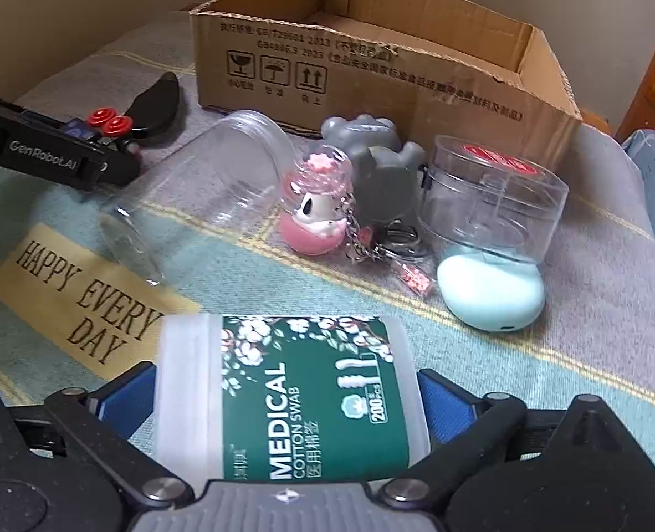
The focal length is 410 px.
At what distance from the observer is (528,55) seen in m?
0.37

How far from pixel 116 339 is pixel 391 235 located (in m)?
0.14

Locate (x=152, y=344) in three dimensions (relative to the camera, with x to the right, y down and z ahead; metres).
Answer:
(-0.076, 0.034, 0.166)

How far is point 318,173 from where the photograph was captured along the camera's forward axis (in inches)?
7.01

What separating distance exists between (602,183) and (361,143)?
247 millimetres

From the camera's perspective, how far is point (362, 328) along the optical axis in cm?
12.4

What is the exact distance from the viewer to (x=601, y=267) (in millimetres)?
235

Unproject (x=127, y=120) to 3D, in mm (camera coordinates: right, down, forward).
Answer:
(-122, -91, 222)

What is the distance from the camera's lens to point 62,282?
0.18 m

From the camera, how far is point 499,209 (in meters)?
0.19

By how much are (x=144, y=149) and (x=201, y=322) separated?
18.2 cm

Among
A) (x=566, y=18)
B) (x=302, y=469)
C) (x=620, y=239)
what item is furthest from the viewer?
(x=566, y=18)

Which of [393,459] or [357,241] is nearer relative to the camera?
[393,459]

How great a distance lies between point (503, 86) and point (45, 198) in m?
0.28

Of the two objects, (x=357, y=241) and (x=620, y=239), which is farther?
(x=620, y=239)

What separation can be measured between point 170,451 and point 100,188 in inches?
7.47

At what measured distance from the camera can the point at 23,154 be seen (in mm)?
123

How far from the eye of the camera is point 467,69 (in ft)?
0.66

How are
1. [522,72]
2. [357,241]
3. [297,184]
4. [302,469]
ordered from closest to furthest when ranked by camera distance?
[302,469], [297,184], [357,241], [522,72]

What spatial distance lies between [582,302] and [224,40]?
0.28 m

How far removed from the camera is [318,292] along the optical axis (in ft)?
0.64

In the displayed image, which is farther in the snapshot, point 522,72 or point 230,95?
point 522,72

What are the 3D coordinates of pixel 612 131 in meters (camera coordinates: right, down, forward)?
(0.861, -0.397, 0.965)
